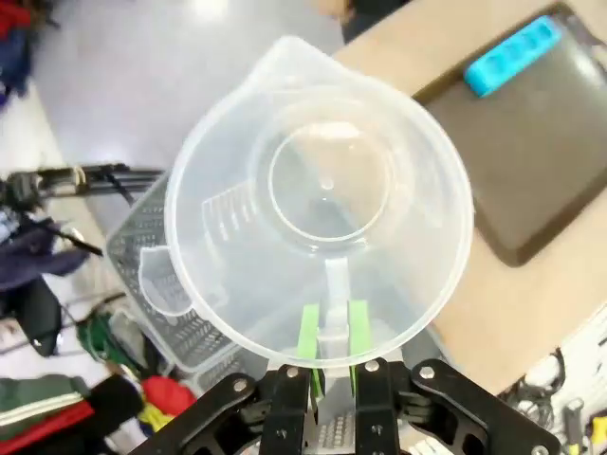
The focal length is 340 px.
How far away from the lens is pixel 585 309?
43.2 centimetres

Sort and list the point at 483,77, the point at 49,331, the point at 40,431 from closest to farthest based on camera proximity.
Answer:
the point at 483,77, the point at 40,431, the point at 49,331

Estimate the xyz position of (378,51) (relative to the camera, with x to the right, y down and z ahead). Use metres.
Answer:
(0.108, -0.269, 0.455)

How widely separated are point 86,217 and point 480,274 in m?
1.859

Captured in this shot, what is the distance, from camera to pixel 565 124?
1.329ft

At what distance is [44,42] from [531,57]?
108.21 inches

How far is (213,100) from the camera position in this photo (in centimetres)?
145.6

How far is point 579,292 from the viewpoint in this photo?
433 millimetres

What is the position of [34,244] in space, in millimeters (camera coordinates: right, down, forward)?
(-1294, 53, 1281)

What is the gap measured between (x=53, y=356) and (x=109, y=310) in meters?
0.412

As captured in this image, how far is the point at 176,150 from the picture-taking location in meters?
1.520

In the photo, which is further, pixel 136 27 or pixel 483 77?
pixel 136 27

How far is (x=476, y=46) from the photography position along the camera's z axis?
1.389 feet

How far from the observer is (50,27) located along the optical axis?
63.62 inches

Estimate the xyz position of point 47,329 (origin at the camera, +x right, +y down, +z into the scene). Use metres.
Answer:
(-1.226, 0.458, 1.265)

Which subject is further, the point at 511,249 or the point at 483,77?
the point at 511,249

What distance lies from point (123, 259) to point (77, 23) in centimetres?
216.9

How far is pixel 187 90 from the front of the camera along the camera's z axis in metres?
1.475

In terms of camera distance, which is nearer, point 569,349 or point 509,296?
point 509,296

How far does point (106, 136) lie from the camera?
5.216 feet

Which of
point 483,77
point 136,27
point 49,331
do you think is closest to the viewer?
point 483,77

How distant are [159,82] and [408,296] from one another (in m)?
1.754

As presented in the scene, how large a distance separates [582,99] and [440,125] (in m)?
0.267
